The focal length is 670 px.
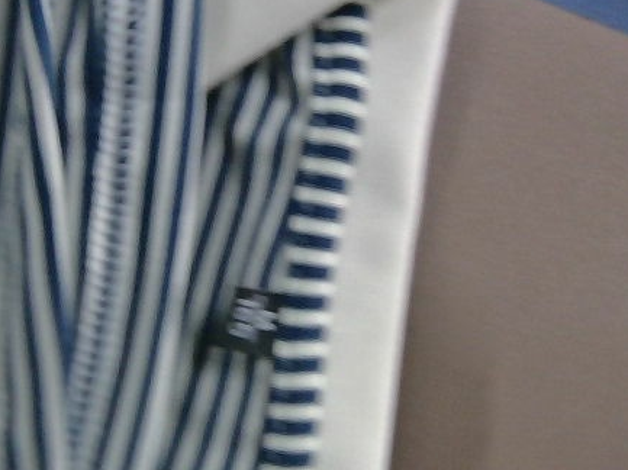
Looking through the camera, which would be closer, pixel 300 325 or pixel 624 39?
pixel 300 325

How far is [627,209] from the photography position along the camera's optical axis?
20.0 cm

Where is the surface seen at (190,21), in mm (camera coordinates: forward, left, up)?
(167, 31, 53)

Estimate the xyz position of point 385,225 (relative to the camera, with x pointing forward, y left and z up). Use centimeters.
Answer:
(18.0, -1.9, 0.2)

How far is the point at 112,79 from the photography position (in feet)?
0.54

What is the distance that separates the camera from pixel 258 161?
0.578 ft

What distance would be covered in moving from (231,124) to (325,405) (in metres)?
0.08

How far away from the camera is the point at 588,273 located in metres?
0.20

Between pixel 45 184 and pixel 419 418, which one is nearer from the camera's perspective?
pixel 45 184

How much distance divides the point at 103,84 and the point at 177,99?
1.8 cm

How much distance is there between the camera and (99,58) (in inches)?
6.46

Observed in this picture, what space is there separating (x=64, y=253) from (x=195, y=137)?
0.142 feet

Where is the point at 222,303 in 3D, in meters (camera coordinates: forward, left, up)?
(0.174, 0.024, -0.018)

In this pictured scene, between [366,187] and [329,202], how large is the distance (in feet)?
0.04

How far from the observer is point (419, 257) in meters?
0.18

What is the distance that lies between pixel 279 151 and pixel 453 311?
0.212 ft

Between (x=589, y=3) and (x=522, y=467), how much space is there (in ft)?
0.44

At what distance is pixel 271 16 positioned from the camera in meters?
0.17

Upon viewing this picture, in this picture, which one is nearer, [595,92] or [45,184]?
[45,184]

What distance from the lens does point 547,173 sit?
194mm

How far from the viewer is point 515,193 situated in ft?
0.63
